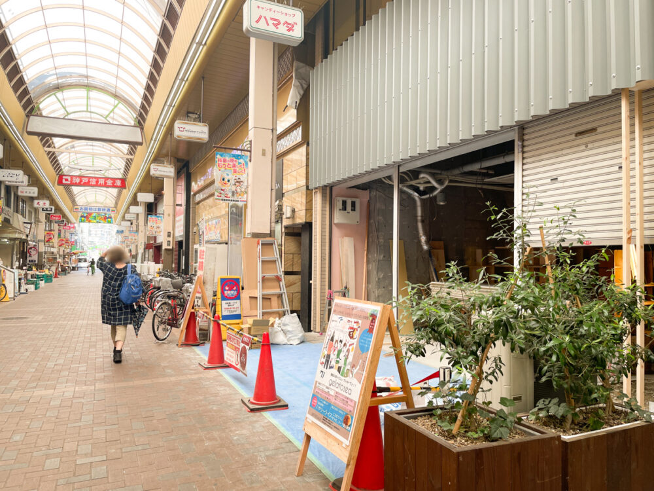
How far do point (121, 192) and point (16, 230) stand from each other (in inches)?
946

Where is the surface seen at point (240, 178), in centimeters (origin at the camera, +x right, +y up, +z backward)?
(-176, 136, -918)

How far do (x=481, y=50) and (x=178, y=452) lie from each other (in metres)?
5.18

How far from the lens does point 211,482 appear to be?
10.3 feet

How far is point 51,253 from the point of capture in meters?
44.0

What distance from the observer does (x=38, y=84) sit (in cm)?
1978

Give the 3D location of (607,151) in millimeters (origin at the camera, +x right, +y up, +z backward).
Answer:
(2604, 872, -4199)

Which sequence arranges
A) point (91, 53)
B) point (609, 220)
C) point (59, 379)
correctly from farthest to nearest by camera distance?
1. point (91, 53)
2. point (59, 379)
3. point (609, 220)

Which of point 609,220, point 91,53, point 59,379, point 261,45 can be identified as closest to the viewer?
point 609,220

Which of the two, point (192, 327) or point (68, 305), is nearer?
point (192, 327)

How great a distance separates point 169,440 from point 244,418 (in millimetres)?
777

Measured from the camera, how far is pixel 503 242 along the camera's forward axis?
32.1 feet

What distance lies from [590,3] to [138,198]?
89.9 ft

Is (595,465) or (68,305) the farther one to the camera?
(68,305)

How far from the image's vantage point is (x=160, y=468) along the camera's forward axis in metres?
3.36

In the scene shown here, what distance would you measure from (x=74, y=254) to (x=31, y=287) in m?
58.3

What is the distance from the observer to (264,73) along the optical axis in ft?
31.0

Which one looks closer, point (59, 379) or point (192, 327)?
point (59, 379)

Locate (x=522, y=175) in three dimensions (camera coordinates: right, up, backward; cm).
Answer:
(221, 79, -511)

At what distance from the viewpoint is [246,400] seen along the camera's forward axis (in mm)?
4887

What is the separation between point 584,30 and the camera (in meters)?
4.16

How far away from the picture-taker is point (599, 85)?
158 inches

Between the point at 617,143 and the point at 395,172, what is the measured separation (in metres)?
3.65
